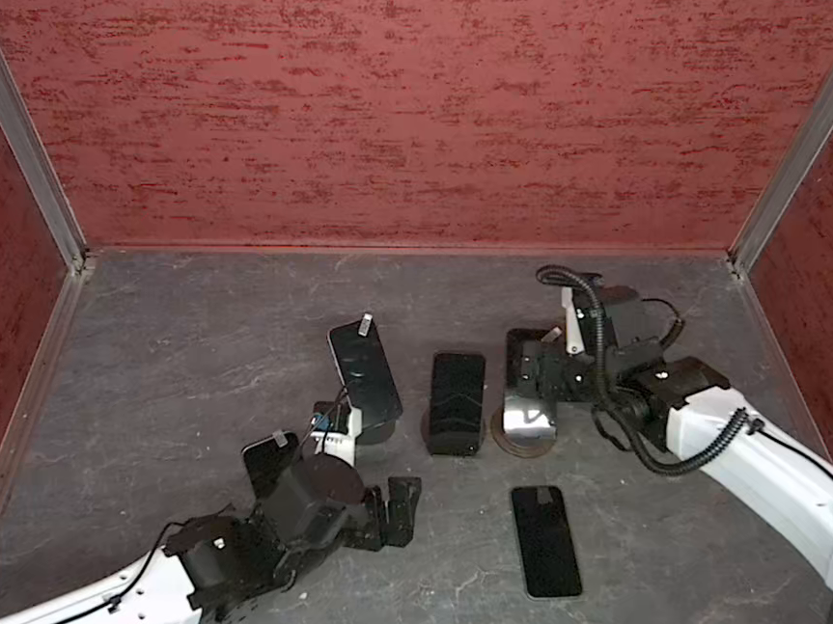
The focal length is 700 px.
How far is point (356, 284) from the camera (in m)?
1.194
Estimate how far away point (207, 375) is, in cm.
107.0
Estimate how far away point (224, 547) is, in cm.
57.1
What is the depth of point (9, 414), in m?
1.077
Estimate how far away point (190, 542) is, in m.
0.568
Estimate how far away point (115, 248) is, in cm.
125.6
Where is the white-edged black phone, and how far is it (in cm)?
(550, 562), 88.5 cm
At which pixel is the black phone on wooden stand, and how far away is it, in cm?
(457, 379), 95.1 cm
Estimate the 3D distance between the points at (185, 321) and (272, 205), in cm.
24.3
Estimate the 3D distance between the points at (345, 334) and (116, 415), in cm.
36.7
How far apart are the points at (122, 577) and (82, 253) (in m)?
0.858
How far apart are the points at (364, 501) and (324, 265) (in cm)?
60.7
